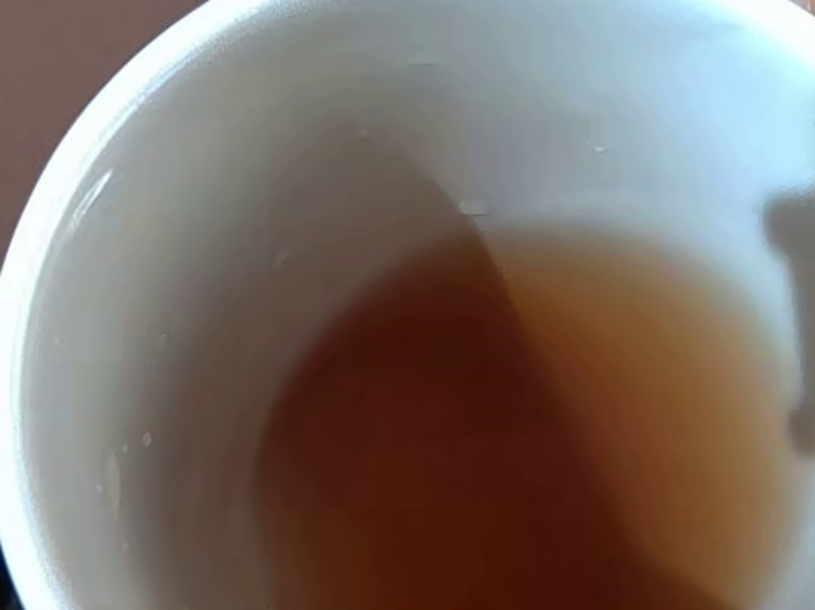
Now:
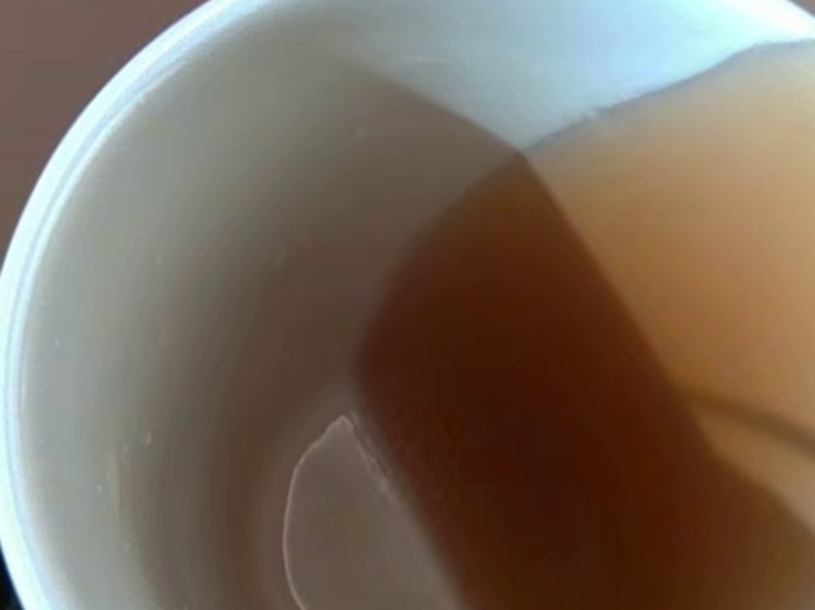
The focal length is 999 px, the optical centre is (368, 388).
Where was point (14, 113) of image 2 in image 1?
out of view
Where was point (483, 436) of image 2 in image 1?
[346, 393]
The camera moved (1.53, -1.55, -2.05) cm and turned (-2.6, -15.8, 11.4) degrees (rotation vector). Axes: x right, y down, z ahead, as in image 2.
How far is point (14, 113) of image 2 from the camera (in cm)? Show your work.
Match in image 1: out of view, so can't triangulate
Depth ~ 38.7 cm
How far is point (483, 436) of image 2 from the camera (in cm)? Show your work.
Match in image 1: (346, 393)
Lens distortion: small
With the camera's turn undone = (346, 393) rotated by (2.6, 15.8, -11.4) degrees = (622, 323)
Parallax in x = 622 - 483 = 139 px
Pixels from centre = 622 - 368 = 254 px
Depth = (focal length * move right - pixels from centre * move ahead) / parallax = (999 * 1.53 - 254 * (-2.05)) / 139 = (1528.47 - (-520.7)) / 139 = 2049.17 / 139 = 14.7 cm
